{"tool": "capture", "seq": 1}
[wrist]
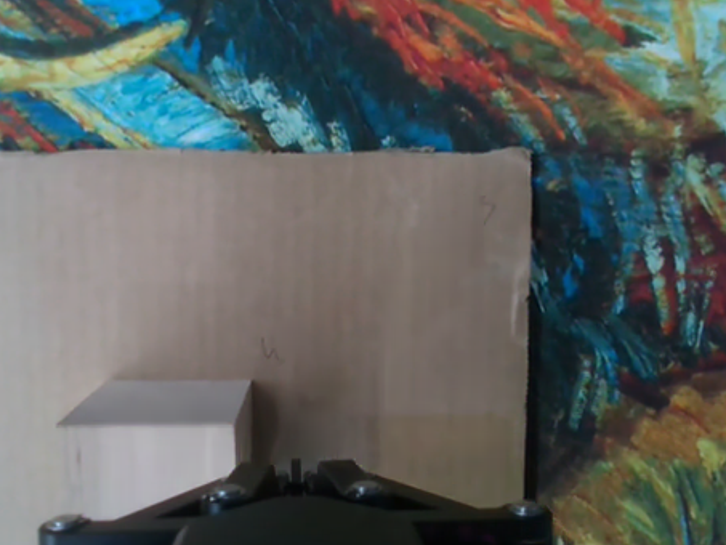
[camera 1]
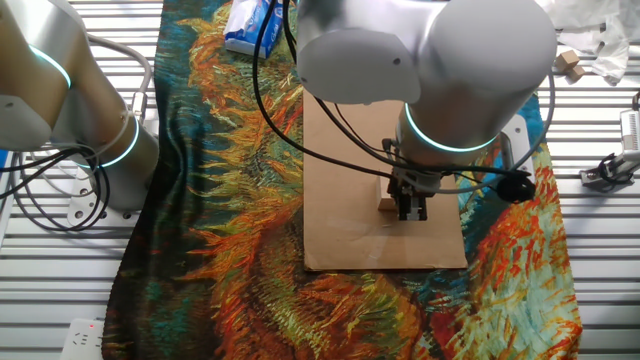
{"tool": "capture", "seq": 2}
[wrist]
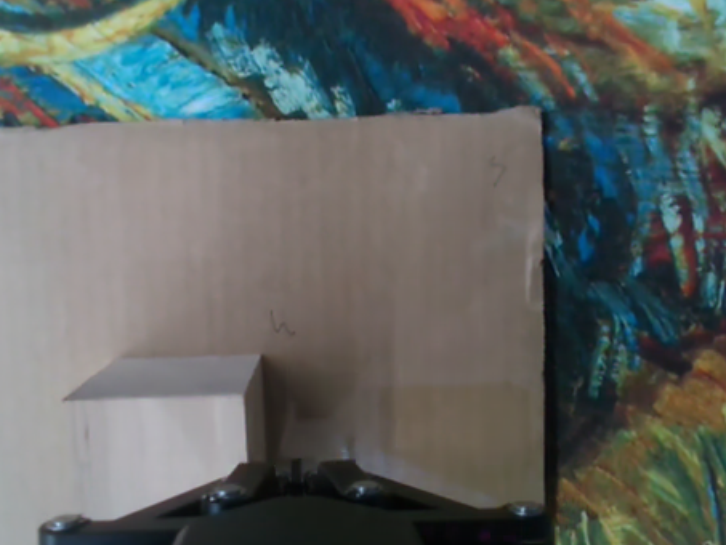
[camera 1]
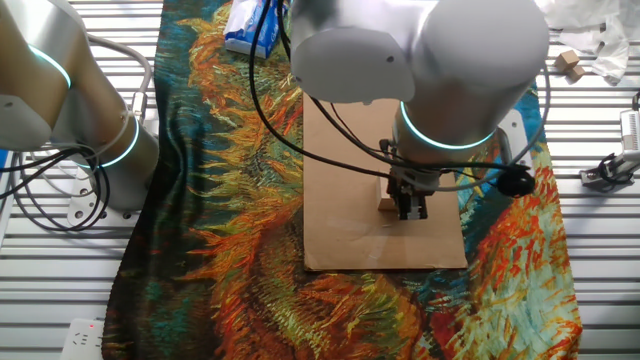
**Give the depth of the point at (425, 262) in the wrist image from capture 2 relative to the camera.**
About 11.1 in.

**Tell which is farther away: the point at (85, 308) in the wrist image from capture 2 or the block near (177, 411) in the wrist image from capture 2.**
The point at (85, 308) in the wrist image from capture 2.

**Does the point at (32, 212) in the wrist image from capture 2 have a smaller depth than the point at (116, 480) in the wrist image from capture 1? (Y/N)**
N.

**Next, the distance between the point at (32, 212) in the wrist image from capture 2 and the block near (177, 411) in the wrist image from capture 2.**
About 4.2 in.

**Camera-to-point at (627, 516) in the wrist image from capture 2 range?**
About 12.0 in.

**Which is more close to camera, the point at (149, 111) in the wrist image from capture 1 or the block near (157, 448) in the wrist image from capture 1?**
The block near (157, 448) in the wrist image from capture 1.

